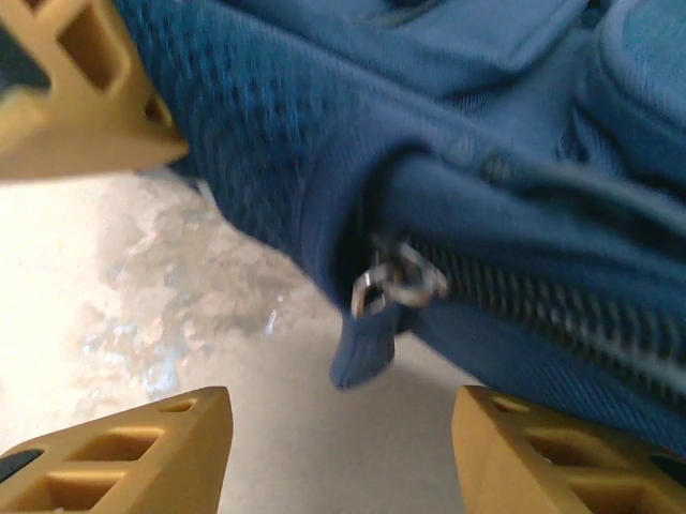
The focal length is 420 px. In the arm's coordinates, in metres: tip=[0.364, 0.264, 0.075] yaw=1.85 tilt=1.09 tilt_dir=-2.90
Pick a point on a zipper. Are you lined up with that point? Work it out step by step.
Zipper: at (632, 339)
Where the gripper would land if lowered straight down: (343, 406)
Gap right in the picture ≈ 0.034 m
Gap up in the picture ≈ -0.006 m (measured in the arm's xy plane; from this camera angle, the point appears above the landing spot)
Picture right, in the arm's axes = (cos(yaw), sin(yaw)) = (cos(1.85), sin(1.85)) = (-0.276, 0.961)
Picture up, in the arm's axes = (-sin(yaw), cos(yaw)) = (-0.961, -0.276)
Move = gap right * picture right + gap up * picture up = 0.034 * (-0.276, 0.961) + (-0.006) * (-0.961, -0.276) = (-0.004, 0.034) m
Target = tip + move = (0.364, 0.264) + (-0.004, 0.034) = (0.360, 0.298) m
Distance to move = sqrt((-0.004)^2 + 0.034^2) = 0.034 m
Lined up (within 0.02 m)? 0.034 >= 0.02, so no
